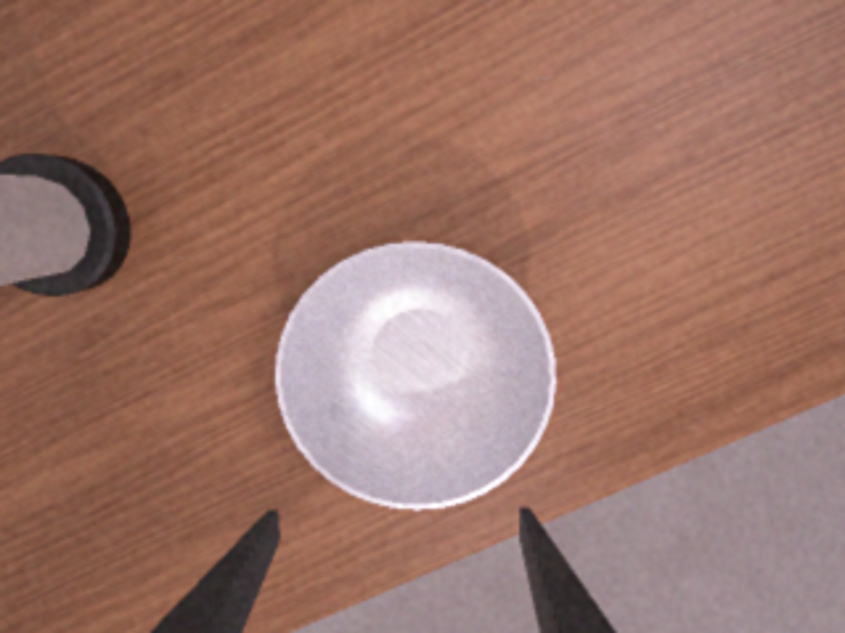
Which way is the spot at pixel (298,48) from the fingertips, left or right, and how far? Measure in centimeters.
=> left: 7.4
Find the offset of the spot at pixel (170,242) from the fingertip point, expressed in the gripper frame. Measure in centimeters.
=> left: 16.5, up: 7.8, forward: 18.9
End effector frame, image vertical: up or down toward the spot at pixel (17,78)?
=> up
